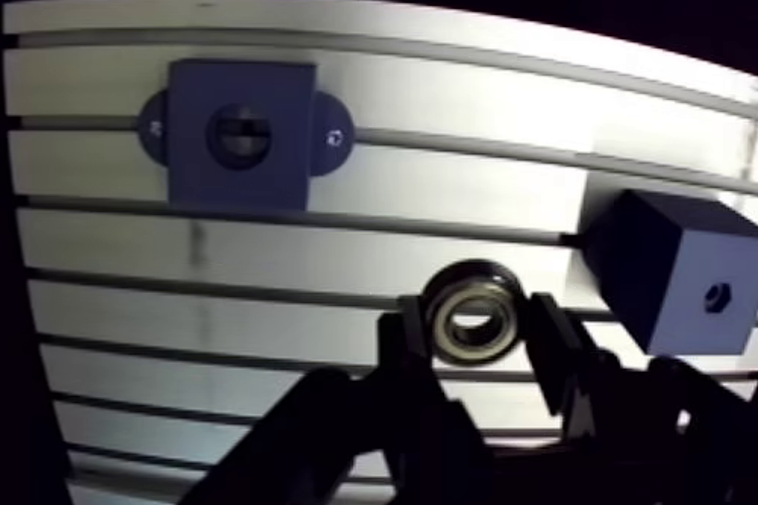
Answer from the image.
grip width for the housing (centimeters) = 7.7
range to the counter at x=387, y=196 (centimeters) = 32.5
